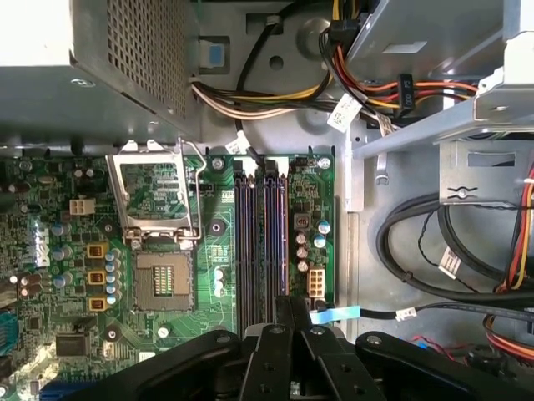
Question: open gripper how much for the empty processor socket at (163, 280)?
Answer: 3.9 centimetres

